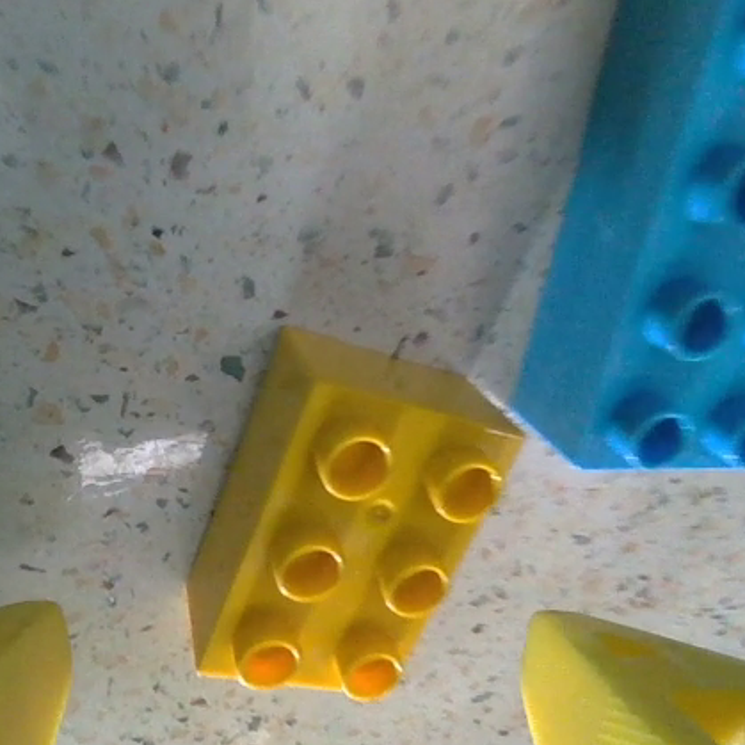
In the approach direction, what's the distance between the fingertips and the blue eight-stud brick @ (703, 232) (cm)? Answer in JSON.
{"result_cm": 1.6}

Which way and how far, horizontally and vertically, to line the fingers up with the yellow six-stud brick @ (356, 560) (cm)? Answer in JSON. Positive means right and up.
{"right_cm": 0.9, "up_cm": 0.8}

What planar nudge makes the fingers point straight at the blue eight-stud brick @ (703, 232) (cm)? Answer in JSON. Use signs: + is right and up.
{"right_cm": 4.9, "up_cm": 5.2}

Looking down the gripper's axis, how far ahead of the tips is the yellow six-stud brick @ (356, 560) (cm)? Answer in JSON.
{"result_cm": 0.8}

